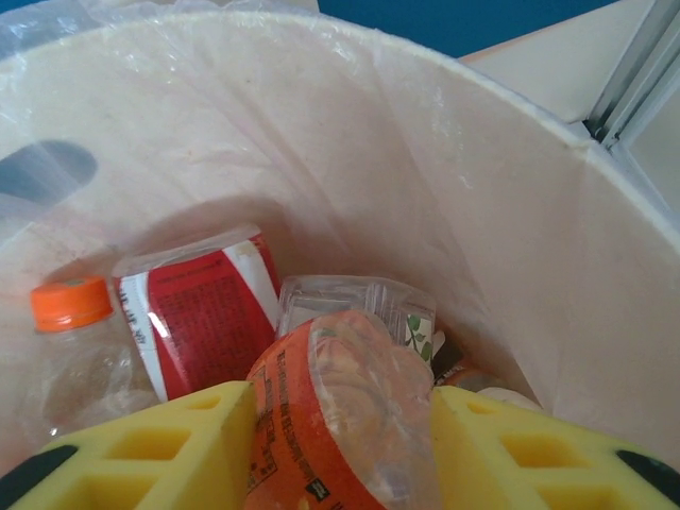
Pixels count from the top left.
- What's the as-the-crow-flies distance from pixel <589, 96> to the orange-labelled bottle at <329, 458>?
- 45.2 centimeters.
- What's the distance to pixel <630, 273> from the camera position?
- 9.2 centimeters.
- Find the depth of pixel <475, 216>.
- 13.3 centimeters.
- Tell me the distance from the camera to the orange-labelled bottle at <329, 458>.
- 8.7 centimeters.
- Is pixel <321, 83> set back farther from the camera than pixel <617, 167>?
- Yes.
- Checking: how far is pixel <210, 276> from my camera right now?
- 16.6 centimeters.
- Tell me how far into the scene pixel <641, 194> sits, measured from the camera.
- 8.5 centimeters.
